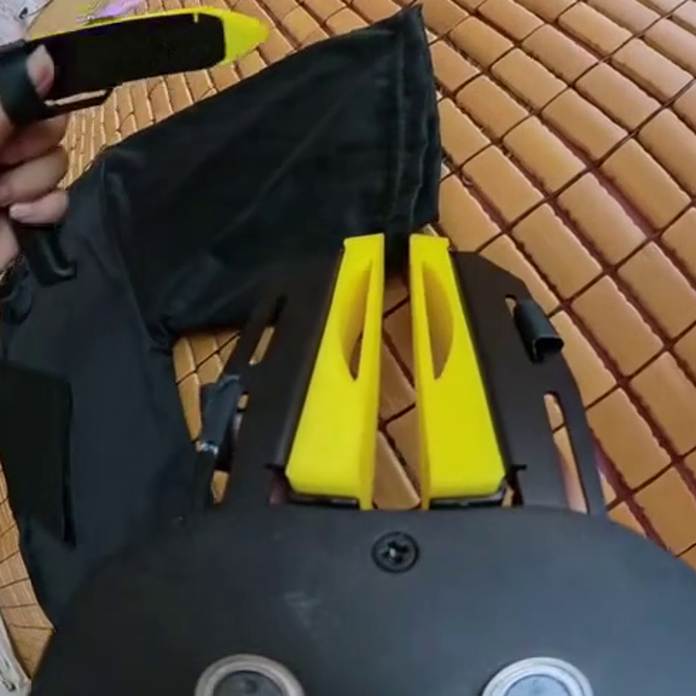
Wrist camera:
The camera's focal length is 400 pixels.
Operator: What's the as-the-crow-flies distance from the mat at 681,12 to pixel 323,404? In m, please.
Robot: About 0.245 m.
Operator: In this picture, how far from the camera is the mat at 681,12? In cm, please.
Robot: Its depth is about 10.6 cm.
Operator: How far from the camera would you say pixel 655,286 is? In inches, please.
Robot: I'd say 5.1 in.
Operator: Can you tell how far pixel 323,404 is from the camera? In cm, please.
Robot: Roughly 7.7 cm.
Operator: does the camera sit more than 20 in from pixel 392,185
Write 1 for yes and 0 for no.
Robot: 0
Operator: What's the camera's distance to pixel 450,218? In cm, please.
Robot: That's 17.5 cm.
